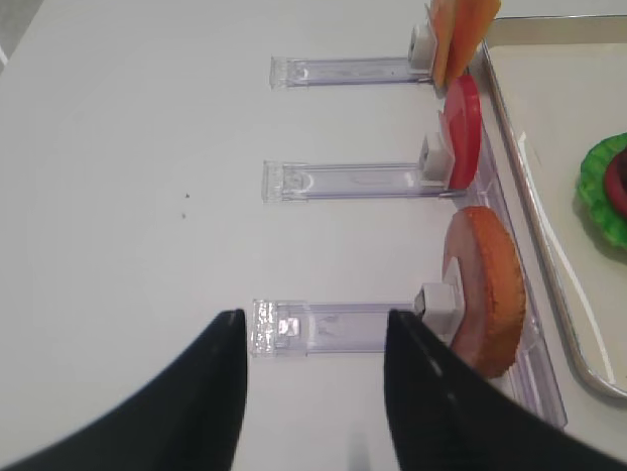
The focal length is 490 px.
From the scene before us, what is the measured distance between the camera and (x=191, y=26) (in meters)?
0.533

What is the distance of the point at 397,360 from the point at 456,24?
0.379 meters

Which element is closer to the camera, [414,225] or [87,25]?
[414,225]

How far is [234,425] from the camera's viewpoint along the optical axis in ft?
0.349

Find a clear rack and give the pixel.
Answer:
[330, 329]

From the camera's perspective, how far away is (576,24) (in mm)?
478

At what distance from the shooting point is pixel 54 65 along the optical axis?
1.652ft

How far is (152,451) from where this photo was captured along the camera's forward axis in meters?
0.064

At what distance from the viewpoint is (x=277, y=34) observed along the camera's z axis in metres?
0.519

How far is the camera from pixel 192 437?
73 millimetres

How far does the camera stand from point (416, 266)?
35.7 cm

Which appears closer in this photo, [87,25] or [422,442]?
[422,442]

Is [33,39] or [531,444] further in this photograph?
[33,39]

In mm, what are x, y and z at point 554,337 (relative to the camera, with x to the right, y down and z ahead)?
(157, 66, 328)

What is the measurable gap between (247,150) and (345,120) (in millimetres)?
93

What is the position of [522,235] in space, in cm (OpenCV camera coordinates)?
(15.5, 0.0, 37.0)

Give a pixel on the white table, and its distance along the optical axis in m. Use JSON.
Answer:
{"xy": [129, 196], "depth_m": 0.402}

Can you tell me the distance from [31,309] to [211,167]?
0.168 metres

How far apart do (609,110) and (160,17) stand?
465 mm
